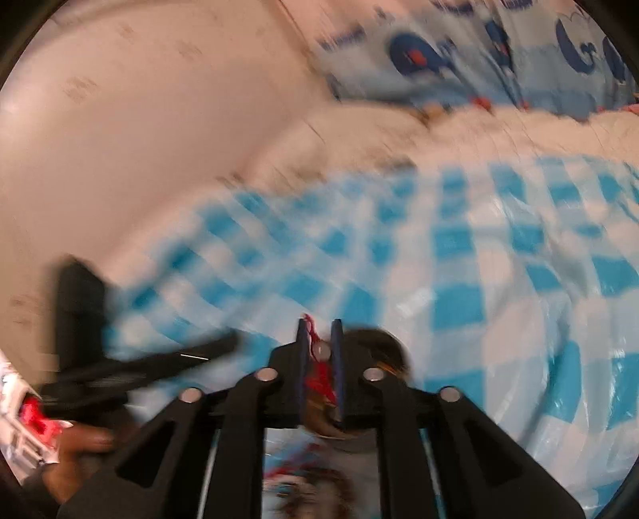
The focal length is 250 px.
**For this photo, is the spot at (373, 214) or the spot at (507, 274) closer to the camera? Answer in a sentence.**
The spot at (507, 274) is closer to the camera.

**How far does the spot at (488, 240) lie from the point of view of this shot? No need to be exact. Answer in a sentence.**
It's roughly 10 inches from the lens.

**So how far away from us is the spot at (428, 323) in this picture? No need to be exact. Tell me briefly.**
Approximately 9 inches.

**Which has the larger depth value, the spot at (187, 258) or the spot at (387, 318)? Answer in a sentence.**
The spot at (187, 258) is deeper.

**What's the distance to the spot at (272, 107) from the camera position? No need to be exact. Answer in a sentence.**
I'd say 40 inches.

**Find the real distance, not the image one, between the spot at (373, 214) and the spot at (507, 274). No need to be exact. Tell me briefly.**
Straight line: 9 inches.

